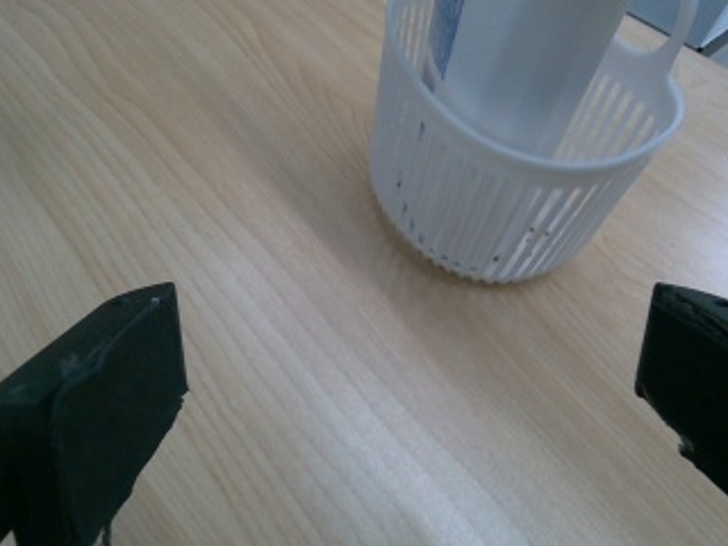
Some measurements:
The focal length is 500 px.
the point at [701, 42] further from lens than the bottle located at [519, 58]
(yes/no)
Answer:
Yes.
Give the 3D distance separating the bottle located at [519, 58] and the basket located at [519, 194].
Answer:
Around 1.8 inches.
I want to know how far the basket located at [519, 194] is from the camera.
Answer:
Around 7.0 inches.
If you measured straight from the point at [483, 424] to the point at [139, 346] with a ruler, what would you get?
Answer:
Around 6.4 inches.
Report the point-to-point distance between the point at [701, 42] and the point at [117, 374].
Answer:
Around 69.6 inches.
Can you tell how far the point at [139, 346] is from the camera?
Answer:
Around 3.0 inches.
